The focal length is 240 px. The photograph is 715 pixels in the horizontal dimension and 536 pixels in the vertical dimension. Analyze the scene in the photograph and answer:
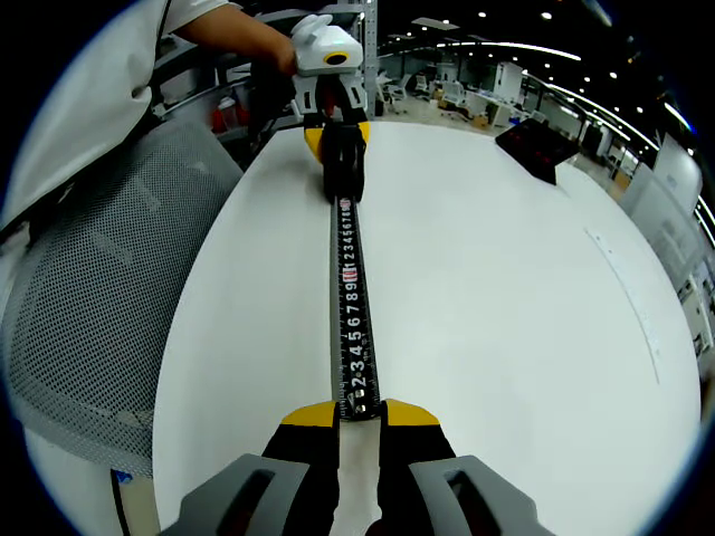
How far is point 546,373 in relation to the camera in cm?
13.6

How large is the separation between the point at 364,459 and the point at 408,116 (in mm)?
3913

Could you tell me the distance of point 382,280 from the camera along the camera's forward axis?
0.619ft

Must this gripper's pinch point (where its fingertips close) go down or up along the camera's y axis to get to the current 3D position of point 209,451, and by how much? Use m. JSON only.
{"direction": "down", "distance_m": 0.048}

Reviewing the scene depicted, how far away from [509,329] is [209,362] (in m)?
0.232

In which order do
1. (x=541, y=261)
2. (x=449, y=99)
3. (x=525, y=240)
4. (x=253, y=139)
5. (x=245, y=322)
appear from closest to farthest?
(x=245, y=322) < (x=541, y=261) < (x=525, y=240) < (x=253, y=139) < (x=449, y=99)

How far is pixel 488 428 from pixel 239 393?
0.542ft

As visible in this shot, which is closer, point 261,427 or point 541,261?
point 261,427

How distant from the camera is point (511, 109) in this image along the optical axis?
2.870m

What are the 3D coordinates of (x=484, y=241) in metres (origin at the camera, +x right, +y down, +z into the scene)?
(0.131, -0.044, 0.224)

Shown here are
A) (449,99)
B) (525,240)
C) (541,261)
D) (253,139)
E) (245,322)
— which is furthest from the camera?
(449,99)

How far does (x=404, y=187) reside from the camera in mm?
283

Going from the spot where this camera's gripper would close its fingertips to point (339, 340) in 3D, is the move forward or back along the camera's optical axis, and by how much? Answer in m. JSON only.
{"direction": "forward", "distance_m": 0.024}

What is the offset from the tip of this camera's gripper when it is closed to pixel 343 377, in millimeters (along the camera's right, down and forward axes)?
(-14, -7, 3)

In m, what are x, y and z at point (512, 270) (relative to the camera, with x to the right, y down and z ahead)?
(0.151, -0.012, 0.201)

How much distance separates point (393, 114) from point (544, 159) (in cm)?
348.9

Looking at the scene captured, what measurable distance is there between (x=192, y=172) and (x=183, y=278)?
0.499 ft

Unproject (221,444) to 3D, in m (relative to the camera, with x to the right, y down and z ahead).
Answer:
(-0.089, 0.103, 0.105)

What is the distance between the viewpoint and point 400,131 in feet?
1.483

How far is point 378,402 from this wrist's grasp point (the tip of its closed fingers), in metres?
0.011

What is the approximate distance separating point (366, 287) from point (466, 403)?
0.109 m

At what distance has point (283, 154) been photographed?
36.0 cm

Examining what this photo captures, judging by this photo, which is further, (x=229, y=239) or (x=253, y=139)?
(x=253, y=139)

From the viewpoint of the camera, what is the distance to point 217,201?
0.287 metres

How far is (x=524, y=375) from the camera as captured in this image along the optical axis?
13.7 centimetres

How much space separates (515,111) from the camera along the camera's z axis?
289.1cm

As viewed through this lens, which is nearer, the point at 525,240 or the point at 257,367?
the point at 257,367
